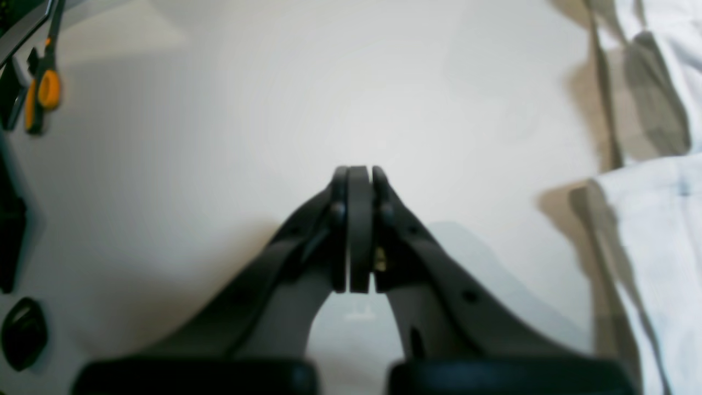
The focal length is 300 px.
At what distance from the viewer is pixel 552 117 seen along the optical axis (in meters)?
0.16

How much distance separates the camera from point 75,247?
0.32m

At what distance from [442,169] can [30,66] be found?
0.54 meters

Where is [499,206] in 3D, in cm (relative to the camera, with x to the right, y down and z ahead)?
(7.9, 0.3, 16.6)

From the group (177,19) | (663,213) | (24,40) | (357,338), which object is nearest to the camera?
(663,213)

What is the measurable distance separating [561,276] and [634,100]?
9.5cm

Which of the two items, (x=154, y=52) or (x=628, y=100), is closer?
(x=628, y=100)

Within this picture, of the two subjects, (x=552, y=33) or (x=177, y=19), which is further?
(x=177, y=19)

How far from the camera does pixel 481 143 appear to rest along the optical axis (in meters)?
0.17

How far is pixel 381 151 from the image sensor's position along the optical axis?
0.19 meters

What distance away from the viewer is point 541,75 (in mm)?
164

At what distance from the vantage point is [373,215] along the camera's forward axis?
0.324 ft

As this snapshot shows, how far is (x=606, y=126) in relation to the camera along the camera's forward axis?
0.489 ft

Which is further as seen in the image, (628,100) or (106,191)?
(106,191)

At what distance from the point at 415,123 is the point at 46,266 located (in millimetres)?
446

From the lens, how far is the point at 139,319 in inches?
10.71

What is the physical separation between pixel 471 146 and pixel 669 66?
0.10 meters

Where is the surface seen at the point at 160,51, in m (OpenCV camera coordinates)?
(-0.192, -0.146, 0.289)

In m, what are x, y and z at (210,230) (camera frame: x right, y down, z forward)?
(-0.120, 0.024, 0.244)

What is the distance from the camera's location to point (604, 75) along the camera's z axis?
0.15 metres

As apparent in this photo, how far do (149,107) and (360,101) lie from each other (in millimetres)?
223

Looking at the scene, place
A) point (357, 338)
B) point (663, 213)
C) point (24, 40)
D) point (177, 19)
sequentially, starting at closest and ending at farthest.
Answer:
point (663, 213) → point (357, 338) → point (177, 19) → point (24, 40)
